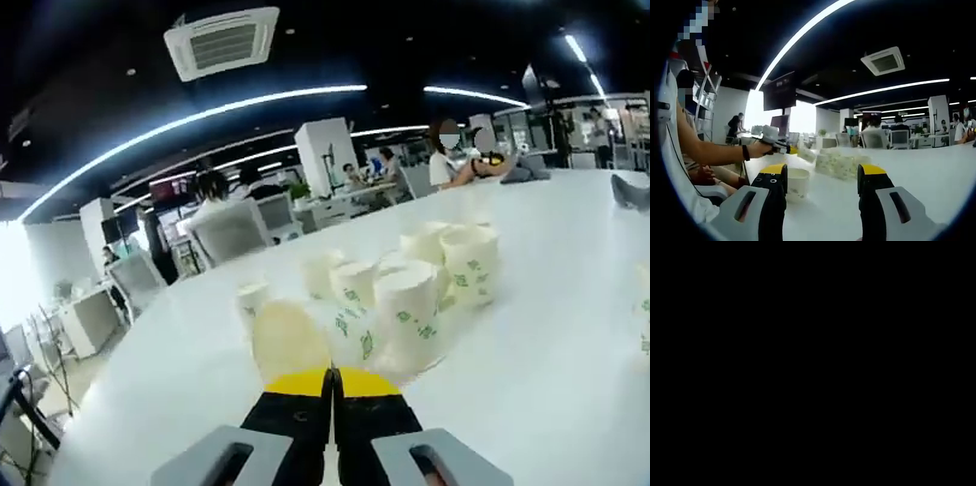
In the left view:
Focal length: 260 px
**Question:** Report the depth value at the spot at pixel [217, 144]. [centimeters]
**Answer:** 454.1 centimeters

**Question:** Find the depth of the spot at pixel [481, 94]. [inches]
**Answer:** 148.3 inches

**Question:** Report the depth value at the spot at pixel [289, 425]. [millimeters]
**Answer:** 64 millimeters

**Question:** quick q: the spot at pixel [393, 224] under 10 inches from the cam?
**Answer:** No

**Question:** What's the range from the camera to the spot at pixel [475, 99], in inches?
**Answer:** 155.7 inches

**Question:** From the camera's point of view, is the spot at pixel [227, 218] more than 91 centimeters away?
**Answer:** Yes

